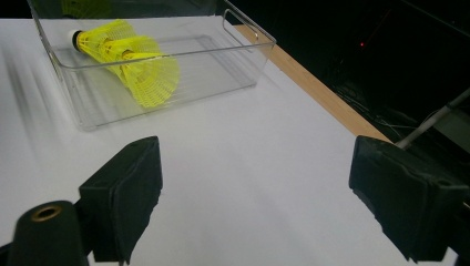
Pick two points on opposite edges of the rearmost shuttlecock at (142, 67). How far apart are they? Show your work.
Physical size ≈ 12.1 cm
Edges: (97, 28), (171, 93)
Size in the image = √((171 - 97)² + (93 - 28)²) = 98 px
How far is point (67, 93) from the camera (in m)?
0.238
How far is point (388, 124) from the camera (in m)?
1.651
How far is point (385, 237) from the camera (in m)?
0.261
